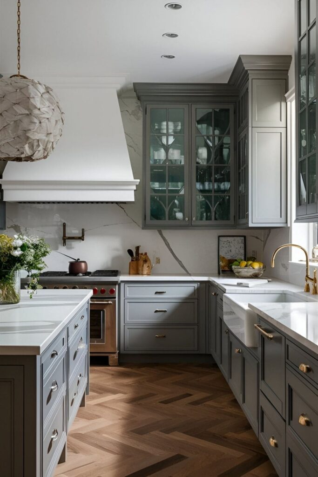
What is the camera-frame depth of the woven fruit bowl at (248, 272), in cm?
448.0
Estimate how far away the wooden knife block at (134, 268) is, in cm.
498.0
